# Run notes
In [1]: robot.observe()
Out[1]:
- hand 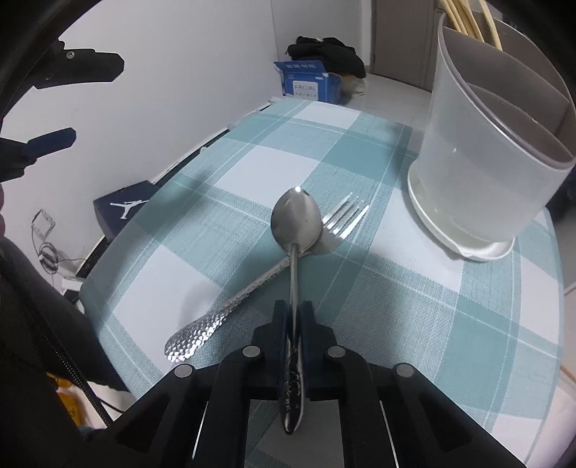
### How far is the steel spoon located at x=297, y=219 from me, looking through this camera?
It's about 14.5 cm away.

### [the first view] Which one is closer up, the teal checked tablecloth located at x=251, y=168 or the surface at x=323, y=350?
That's the surface at x=323, y=350.

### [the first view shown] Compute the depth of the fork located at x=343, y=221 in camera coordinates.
That's 15.5 cm.

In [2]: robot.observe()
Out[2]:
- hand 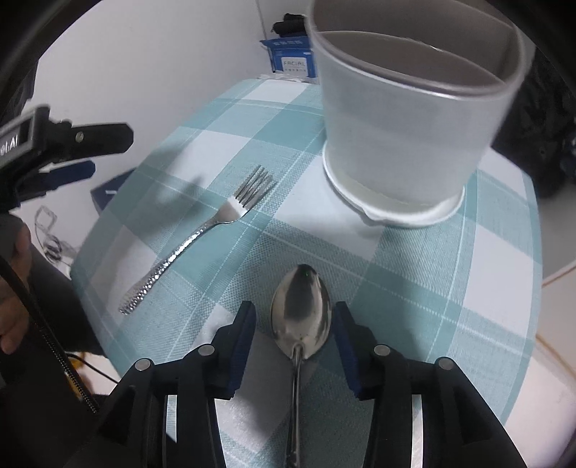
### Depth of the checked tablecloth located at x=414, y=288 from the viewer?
It's about 11.8 cm away.

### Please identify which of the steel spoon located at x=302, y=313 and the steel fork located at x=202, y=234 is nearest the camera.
It looks like the steel spoon is nearer.

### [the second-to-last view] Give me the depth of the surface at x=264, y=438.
8.7 cm.

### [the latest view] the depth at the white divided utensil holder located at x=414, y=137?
I'd say 7.2 cm.

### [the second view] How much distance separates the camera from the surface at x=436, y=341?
Depth: 10.3 cm.

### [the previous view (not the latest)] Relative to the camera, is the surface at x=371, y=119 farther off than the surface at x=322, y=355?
Yes.

